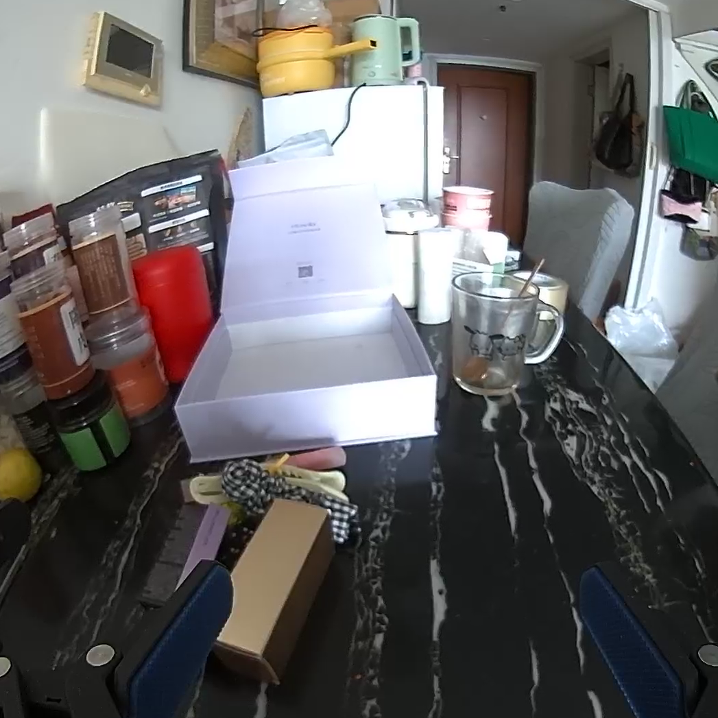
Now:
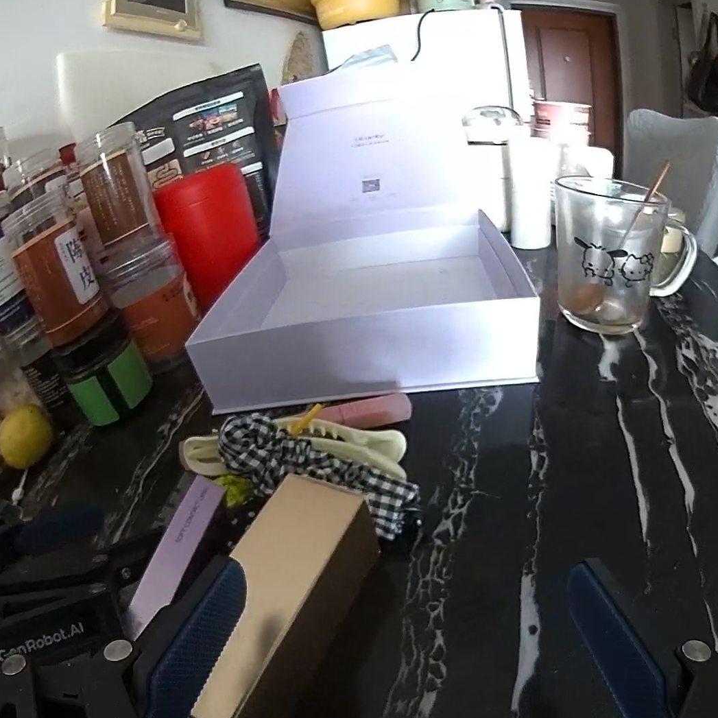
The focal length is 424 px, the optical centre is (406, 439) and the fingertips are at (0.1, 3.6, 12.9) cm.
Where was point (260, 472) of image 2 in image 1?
[254, 498]
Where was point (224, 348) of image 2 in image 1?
[204, 411]
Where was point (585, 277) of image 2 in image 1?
[472, 354]
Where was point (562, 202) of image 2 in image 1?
[456, 297]
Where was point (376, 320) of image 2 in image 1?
[319, 393]
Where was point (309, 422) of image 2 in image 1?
[279, 467]
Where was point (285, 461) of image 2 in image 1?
[270, 491]
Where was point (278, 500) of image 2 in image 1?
[271, 517]
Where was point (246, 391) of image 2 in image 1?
[219, 445]
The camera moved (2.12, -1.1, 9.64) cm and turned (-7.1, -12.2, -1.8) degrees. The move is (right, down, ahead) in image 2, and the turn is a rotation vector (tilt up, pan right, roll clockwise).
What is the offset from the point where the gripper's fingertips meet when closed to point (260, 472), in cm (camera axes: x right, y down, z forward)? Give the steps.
In image 1: (254, 498)
Lens distortion: small
With the camera's turn undone = (254, 498) rotated by (7.1, 12.2, 1.8) degrees = (350, 440)
Parallax in x = 350 - 260 = 90 px
Pixels from centre = 350 - 406 = -56 px
Depth = (focal length × move right - pixels from centre × move ahead) / parallax = (424 × 2.12 - (-56) × 9.64) / 90 = (898.88 - (-539.84)) / 90 = 1438.72 / 90 = 16.0 cm
Right of the camera ≈ -5.8 cm
Down from the camera ≈ 1.3 cm
From the fingertips = (right, down, depth) - fingertips = (-5.8, 1.3, 16.0) - (0.1, 3.6, 12.9) = (-5.9, -2.3, 3.1) cm
Between the fingers? no
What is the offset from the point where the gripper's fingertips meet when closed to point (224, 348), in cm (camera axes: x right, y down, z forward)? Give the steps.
In image 1: (204, 411)
Lens distortion: large, but it mostly cancels out here
With the camera's turn undone = (204, 411) rotated by (7.1, 12.2, 1.8) degrees = (305, 357)
Parallax in x = 305 - 224 = 81 px
Pixels from centre = 305 - 406 = -101 px
Depth = (focal length × move right - pixels from centre × move ahead) / parallax = (424 × 2.12 - (-101) × 9.64) / 81 = (898.88 - (-973.64)) / 81 = 1872.52 / 81 = 23.1 cm
Right of the camera ≈ -10.8 cm
Down from the camera ≈ -5.4 cm
From the fingertips = (right, down, depth) - fingertips = (-10.8, -5.4, 23.1) - (0.1, 3.6, 12.9) = (-10.9, -9.0, 10.2) cm
Between the fingers? no
